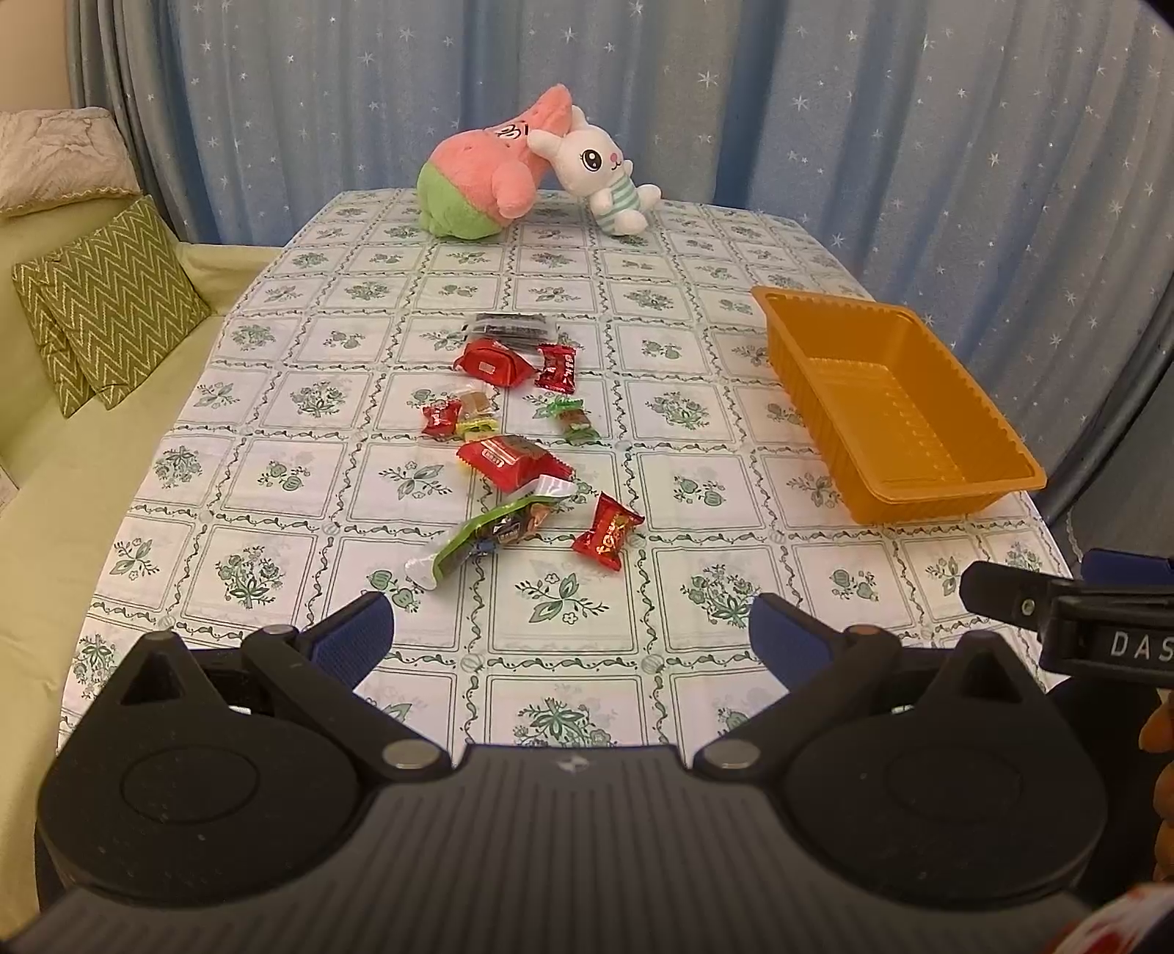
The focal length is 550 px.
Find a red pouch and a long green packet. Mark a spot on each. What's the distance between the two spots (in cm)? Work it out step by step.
Red pouch: at (613, 521), depth: about 34.0 cm
Long green packet: at (515, 521), depth: about 33.2 cm
Difference across the image: about 6.0 cm
Depth difference = 34.0 - 33.2 = 0.8 cm
Straight-line distance = sqrt(difference across the image^2 + depth difference^2) = sqrt(6.0^2 + 0.8^2) = 6.1 cm
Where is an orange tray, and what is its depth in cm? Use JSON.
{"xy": [910, 439], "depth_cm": 45.5}
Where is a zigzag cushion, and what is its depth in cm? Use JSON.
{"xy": [116, 289], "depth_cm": 82.1}
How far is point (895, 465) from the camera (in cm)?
42.7
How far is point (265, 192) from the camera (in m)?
1.039
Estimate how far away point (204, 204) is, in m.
1.060
